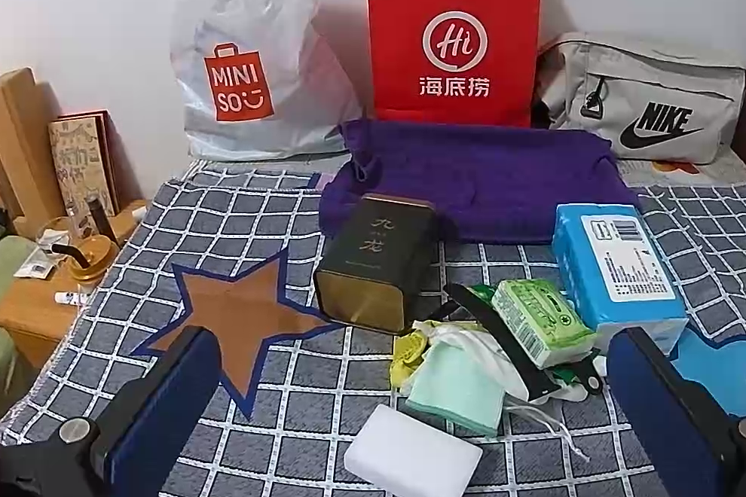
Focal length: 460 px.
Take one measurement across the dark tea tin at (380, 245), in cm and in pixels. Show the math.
Actual size ≈ 12.8 cm
Opposite edges: (355, 326), (395, 199)
Size in the image = √((395 − 355)² + (326 − 199)²) = 133 px
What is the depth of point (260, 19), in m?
0.497
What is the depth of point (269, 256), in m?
0.474
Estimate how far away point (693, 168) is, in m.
0.639
